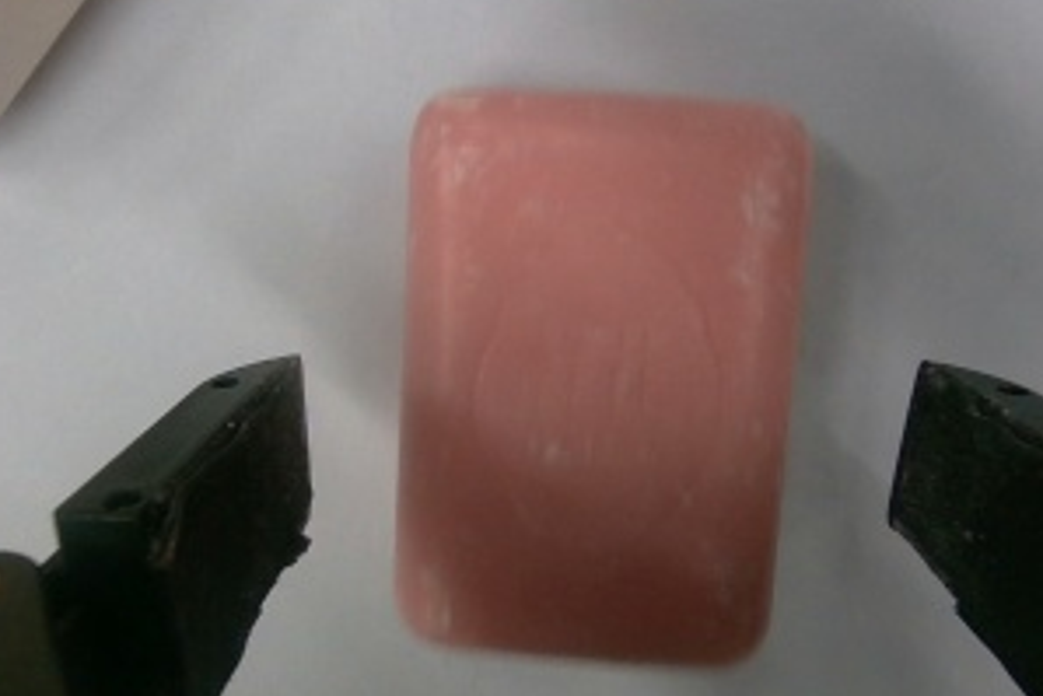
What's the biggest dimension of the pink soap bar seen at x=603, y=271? Approx. 7.6 centimeters.
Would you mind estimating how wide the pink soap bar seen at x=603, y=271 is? Approx. 5.2 centimeters.
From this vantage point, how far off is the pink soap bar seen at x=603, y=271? Approx. 9.9 centimeters.
